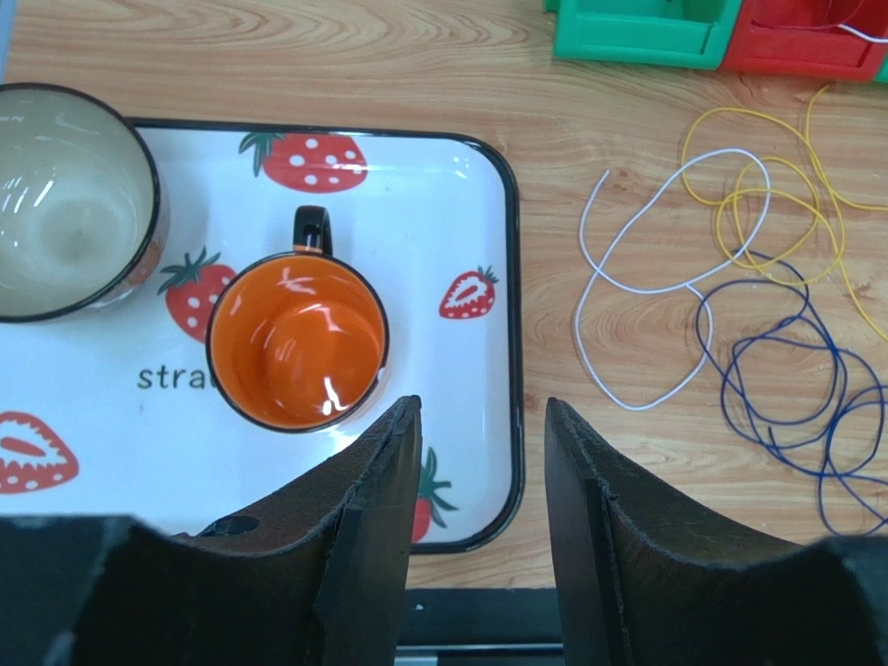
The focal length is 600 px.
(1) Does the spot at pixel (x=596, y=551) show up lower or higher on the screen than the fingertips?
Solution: lower
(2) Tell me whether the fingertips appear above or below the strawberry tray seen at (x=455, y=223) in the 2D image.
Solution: below
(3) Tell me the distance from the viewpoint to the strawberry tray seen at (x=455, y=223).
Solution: about 15.8 inches
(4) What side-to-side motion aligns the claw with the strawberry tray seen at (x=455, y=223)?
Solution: 0.8 inches to the left
